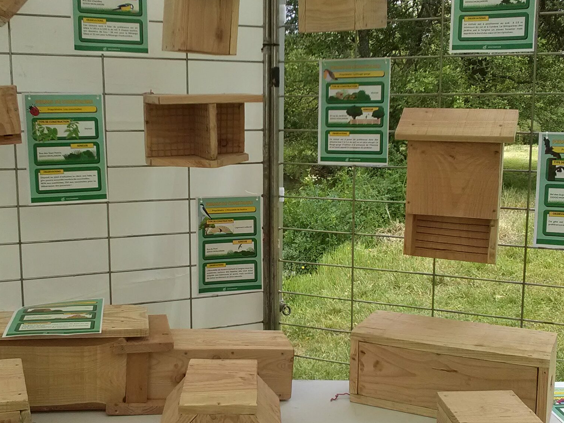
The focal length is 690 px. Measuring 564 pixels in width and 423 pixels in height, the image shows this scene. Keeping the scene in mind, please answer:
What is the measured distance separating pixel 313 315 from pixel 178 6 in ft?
10.0

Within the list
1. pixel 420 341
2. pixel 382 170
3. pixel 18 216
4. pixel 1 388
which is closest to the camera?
pixel 1 388

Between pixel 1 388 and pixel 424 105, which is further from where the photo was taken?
pixel 424 105

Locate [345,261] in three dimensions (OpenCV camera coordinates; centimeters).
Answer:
(46, 36, 503)

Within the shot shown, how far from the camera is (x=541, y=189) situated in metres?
1.93

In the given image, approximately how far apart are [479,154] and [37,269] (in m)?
1.35

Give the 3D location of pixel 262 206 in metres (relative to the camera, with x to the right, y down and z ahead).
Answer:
(-0.06, -0.02, 2.19)

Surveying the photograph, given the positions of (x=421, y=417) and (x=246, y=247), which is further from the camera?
(x=246, y=247)

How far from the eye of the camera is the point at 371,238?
17.4 ft

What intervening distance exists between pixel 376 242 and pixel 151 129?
3.35m

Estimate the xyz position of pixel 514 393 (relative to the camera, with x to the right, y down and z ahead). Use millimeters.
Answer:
(528, 414, 1579)

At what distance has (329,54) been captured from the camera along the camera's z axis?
5.05m

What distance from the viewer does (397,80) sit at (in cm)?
515

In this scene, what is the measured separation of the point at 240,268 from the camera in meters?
2.17

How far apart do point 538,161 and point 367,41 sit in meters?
0.76

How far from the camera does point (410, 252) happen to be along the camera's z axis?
72.2 inches

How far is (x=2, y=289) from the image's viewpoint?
205cm

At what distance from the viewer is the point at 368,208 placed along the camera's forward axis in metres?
5.07

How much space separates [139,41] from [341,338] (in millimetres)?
2818

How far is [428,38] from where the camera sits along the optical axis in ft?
17.2

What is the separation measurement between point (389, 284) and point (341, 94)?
285 centimetres

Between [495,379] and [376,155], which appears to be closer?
[495,379]

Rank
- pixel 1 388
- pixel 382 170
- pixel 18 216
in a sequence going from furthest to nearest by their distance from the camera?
pixel 382 170, pixel 18 216, pixel 1 388
